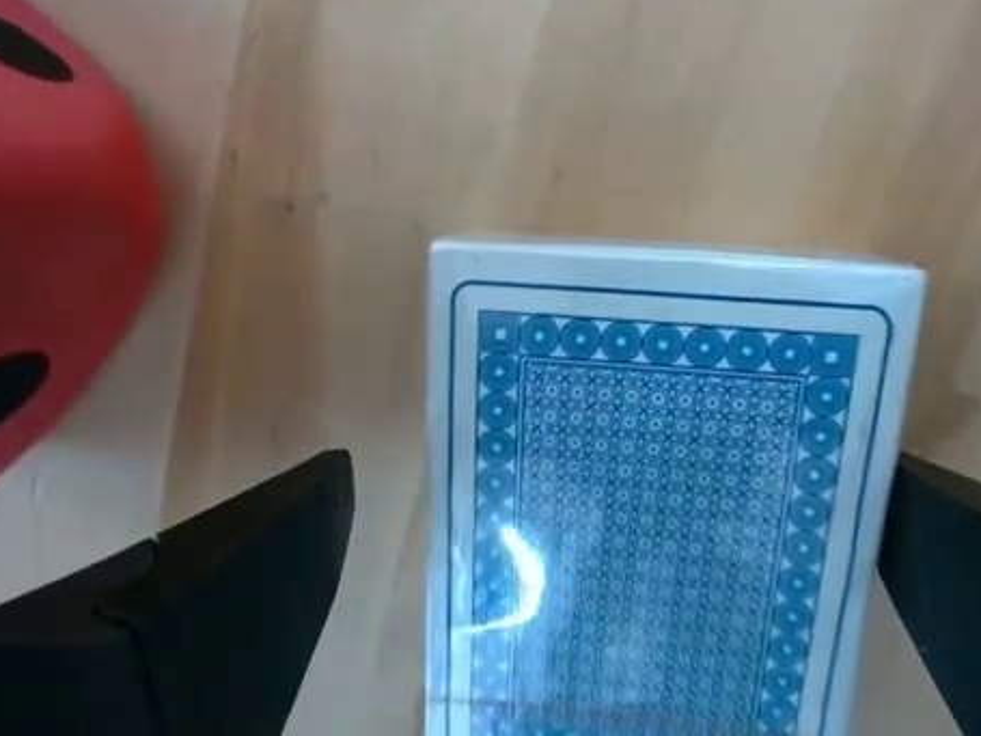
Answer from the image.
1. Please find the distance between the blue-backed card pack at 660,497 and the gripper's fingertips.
1.3 cm
